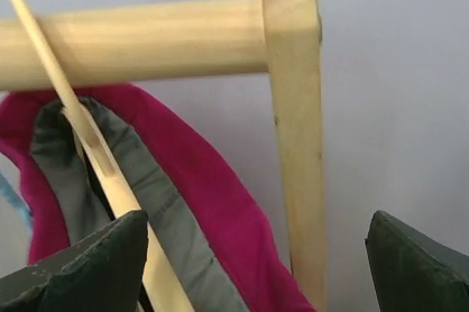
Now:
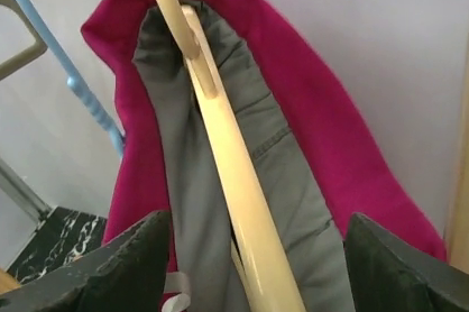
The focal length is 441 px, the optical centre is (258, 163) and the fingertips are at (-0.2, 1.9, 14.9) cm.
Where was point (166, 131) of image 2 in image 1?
[67, 211]
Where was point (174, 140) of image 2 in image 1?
[75, 217]
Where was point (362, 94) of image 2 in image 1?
[232, 158]
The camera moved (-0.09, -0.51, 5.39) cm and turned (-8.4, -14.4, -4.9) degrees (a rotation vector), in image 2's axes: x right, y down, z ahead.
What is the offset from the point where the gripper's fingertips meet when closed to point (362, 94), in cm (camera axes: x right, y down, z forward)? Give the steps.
In image 1: (232, 158)
Lens distortion: small, but there's too little parallax to triangulate reliably
Depth ≈ 37.6 cm
Right of the camera ≈ 9.0 cm
Down from the camera ≈ -5.8 cm
Offset = (right, down, depth) - fingertips = (9.0, -5.8, 37.6) - (-0.2, 1.9, 14.9) = (9.2, -7.7, 22.7) cm
Between the fingers? no
